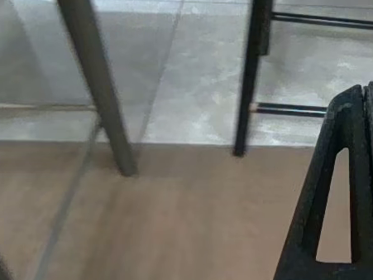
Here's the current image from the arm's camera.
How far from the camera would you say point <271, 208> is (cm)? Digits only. 101.3
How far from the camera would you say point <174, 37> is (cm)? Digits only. 146.2
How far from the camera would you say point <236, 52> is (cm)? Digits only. 139.1
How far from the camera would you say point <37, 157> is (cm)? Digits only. 118.2
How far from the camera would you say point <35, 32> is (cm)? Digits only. 152.7
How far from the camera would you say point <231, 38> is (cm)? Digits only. 143.6
